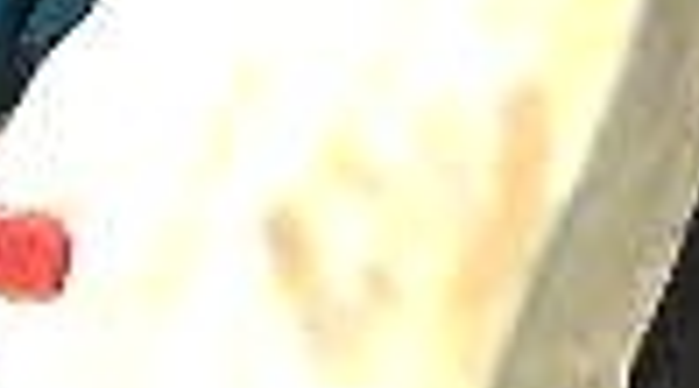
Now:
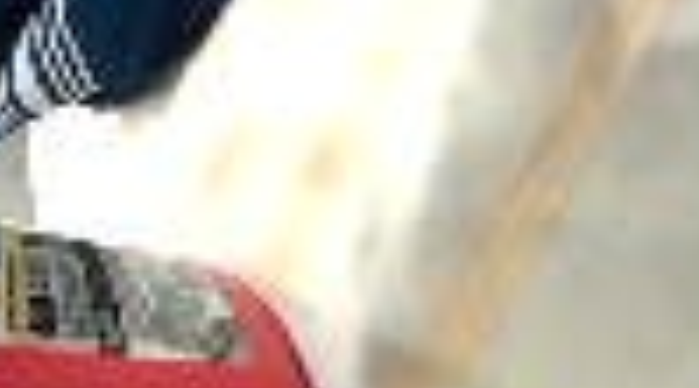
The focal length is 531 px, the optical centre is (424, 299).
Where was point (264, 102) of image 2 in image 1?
[55, 124]
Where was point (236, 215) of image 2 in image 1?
[42, 184]
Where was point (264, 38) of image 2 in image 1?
[55, 90]
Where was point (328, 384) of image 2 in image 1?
[79, 239]
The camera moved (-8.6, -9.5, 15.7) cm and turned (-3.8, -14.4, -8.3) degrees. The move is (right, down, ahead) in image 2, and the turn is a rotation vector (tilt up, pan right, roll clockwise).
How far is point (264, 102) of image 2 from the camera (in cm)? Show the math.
In image 1: (55, 124)
Lens distortion: too large to triangulate
Depth ≈ 18.2 cm
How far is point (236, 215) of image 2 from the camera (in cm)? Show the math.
In image 1: (42, 184)
Lens distortion: too large to triangulate
Depth ≈ 18.0 cm
